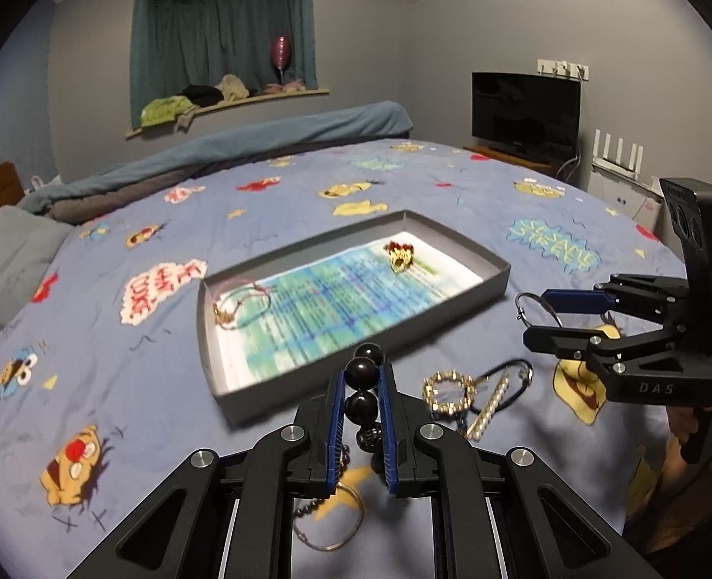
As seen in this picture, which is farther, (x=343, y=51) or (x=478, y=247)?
(x=343, y=51)

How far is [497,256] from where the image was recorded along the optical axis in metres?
0.287

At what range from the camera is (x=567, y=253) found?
35.9cm

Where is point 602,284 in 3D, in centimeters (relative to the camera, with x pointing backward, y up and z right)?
(-16.6, 0.6, 18.4)

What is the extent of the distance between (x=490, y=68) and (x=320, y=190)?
1661 millimetres

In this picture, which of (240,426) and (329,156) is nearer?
(240,426)

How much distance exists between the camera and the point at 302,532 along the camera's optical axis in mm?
134

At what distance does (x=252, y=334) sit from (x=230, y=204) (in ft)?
1.563

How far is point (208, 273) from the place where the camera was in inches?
15.25

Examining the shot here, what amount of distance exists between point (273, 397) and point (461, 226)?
37.0cm

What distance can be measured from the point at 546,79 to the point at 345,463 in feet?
5.660

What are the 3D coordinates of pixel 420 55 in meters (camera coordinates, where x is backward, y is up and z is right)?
(-1.827, 1.922, 0.504)

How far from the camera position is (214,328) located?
0.942 ft

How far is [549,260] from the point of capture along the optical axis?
0.345 m

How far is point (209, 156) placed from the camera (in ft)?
3.183

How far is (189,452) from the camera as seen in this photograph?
0.175m

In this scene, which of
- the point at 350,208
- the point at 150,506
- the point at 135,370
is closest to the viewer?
the point at 150,506

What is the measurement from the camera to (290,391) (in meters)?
0.204

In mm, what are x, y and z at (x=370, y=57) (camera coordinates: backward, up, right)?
(-1972, 1995, 108)

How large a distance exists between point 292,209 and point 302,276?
0.249m

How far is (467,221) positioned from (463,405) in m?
0.338

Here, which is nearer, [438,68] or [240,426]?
[240,426]

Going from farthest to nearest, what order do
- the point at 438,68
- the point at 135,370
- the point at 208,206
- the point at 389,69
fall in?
the point at 389,69 > the point at 438,68 > the point at 208,206 > the point at 135,370
